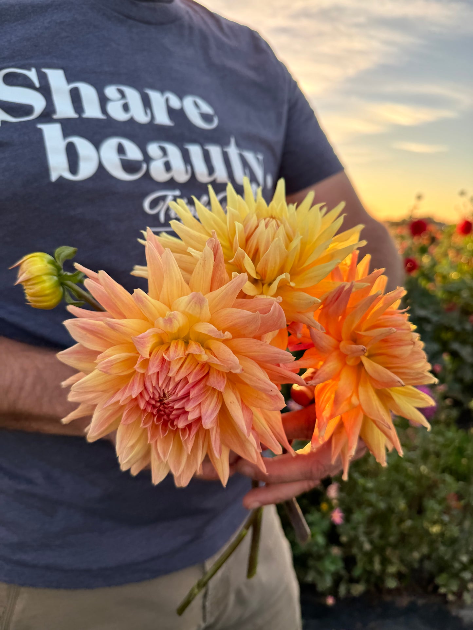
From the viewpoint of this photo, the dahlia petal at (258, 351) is 17.1 inches away.
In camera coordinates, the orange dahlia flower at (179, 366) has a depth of 17.3 inches.
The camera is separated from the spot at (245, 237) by 18.6 inches.
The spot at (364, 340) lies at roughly 18.9 inches from the camera.
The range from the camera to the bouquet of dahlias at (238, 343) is 17.3 inches.
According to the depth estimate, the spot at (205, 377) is 17.6 inches from the camera.
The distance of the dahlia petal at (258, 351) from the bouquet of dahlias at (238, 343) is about 0.6 inches.
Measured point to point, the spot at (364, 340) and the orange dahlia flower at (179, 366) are 5.9 inches apart.
